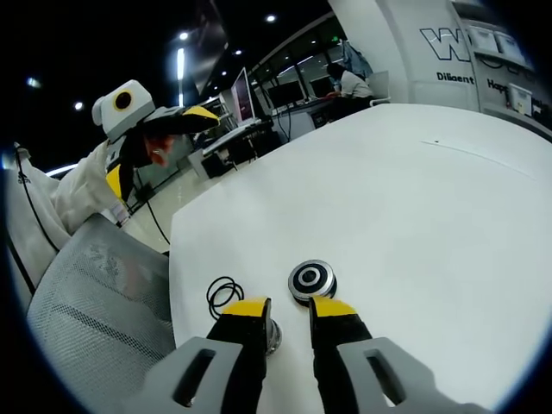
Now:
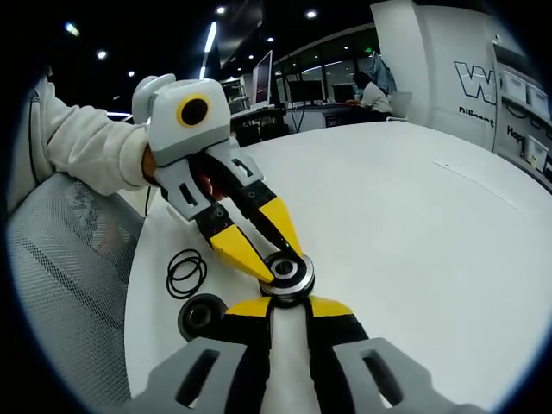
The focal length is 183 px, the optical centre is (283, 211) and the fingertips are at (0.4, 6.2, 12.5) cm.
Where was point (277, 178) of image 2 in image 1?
[279, 193]
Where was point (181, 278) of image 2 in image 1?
[221, 304]
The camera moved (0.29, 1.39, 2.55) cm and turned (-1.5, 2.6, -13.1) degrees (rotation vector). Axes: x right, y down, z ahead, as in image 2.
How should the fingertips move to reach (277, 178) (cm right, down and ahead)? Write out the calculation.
Same point in image 1: (279, 193)
Lens distortion: small
Without the rotation = (279, 193) rotated by (1.5, -2.6, 13.1) degrees = (275, 187)
Disparity in y = 187 - 178 = 9 px, too small to triangulate
Depth by eye ≈ 30.4 cm
Right of the camera = (x - centre x) * depth / focal length = (277 - 283) * 30.4 / 183 = -1.0 cm
Down from the camera = (y - centre y) * depth / focal length = (178 - 211) * 30.4 / 183 = -5.5 cm
Offset = (right, down, depth) - fingertips = (-1.0, -5.5, 30.4) - (0.4, 6.2, 12.5) = (-1.4, -11.7, 17.9) cm
Between the fingers? no
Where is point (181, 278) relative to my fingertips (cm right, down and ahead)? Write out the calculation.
Same point in image 1: (221, 304)
Lens distortion: too large to triangulate
Depth by eye ≈ 15.1 cm
Right of the camera ≈ -10.0 cm
Down from the camera ≈ 6.5 cm
Offset = (right, down, depth) - fingertips = (-10.0, 6.5, 15.1) - (0.4, 6.2, 12.5) = (-10.4, 0.3, 2.6) cm
Between the fingers? no
